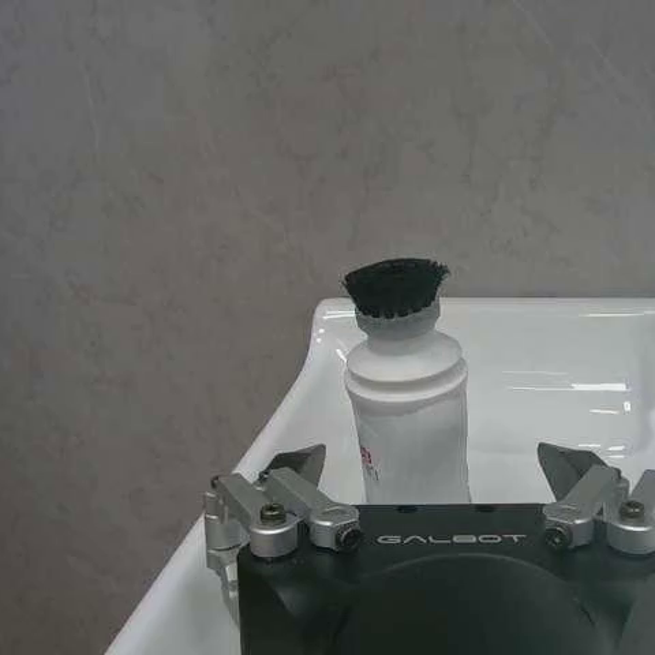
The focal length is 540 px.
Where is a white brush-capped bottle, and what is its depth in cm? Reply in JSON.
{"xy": [405, 378], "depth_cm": 15.6}
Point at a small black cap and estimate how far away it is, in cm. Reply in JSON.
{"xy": [393, 287], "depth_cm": 15.5}
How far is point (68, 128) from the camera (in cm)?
37.2
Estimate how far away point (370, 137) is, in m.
0.34
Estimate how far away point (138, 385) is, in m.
0.46
